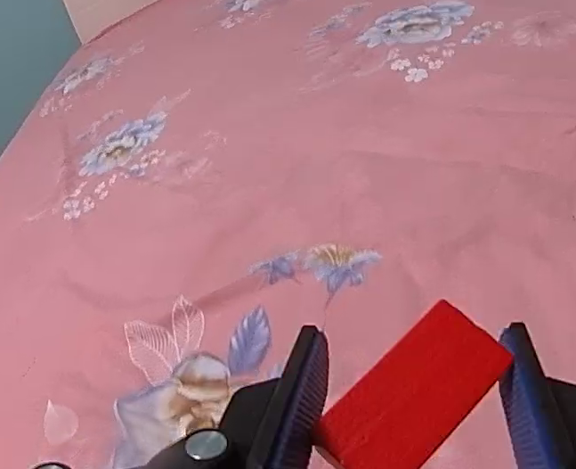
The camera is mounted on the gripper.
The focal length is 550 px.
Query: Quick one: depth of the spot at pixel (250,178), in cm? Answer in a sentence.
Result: In camera coordinates, the spot at pixel (250,178) has a depth of 74.9 centimeters.
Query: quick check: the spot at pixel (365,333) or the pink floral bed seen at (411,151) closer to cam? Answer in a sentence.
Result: Of the spot at pixel (365,333) and the pink floral bed seen at (411,151), the one in front from the camera's view is the spot at pixel (365,333).
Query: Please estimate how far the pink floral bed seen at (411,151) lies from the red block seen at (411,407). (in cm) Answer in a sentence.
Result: The vector from the pink floral bed seen at (411,151) to the red block seen at (411,407) has a length of 58.7 centimeters.
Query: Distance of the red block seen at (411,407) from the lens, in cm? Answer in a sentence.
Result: Looking through the camera, the red block seen at (411,407) is about 9.6 centimeters away.
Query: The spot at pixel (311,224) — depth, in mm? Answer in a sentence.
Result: The spot at pixel (311,224) has a depth from the camera of 621 millimeters.
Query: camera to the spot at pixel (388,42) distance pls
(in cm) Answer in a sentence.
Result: The camera is separated from the spot at pixel (388,42) by 91.6 centimeters.
